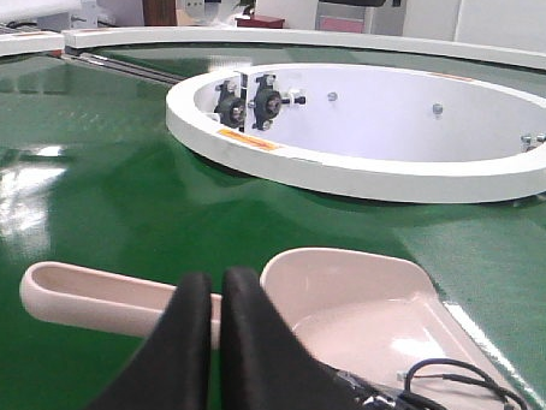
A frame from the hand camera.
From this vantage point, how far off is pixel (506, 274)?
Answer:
20.6 inches
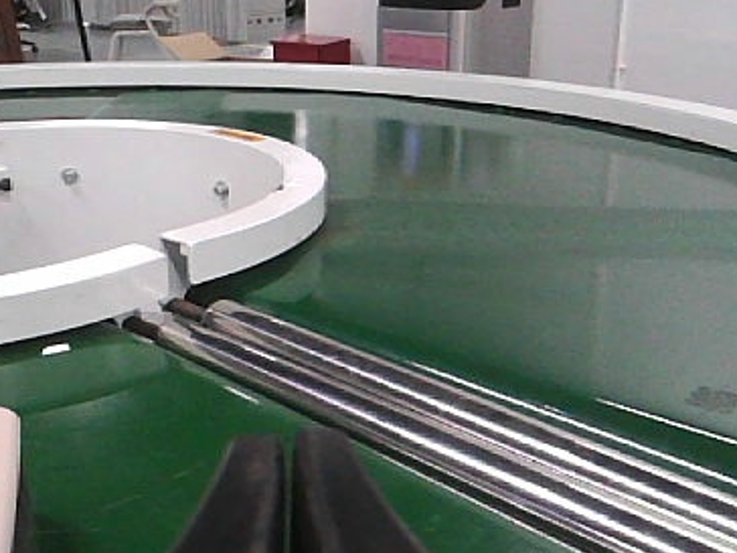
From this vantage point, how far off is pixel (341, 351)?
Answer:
24.9 inches
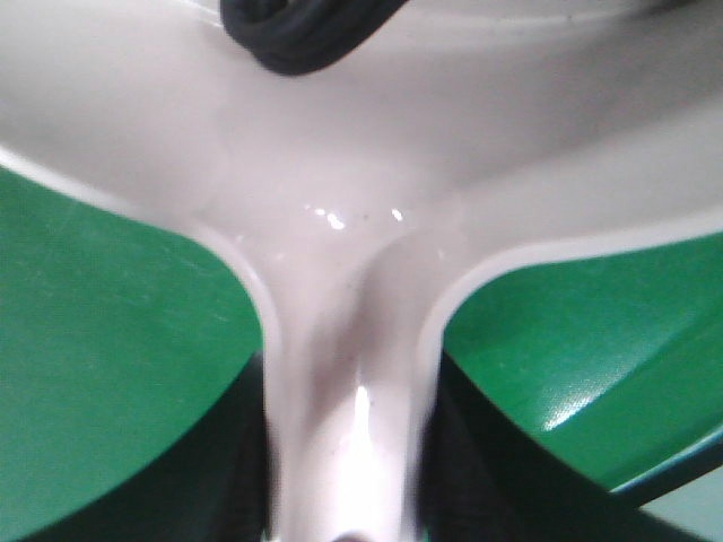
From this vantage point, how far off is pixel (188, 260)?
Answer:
6.9 inches
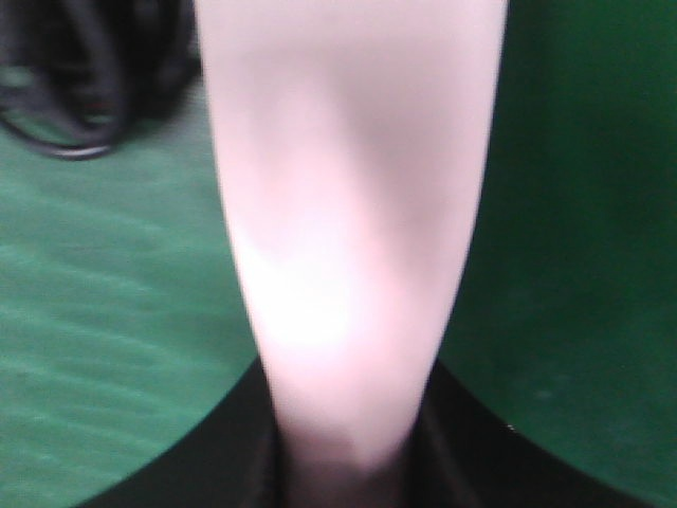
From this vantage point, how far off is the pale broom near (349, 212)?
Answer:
2.9 inches
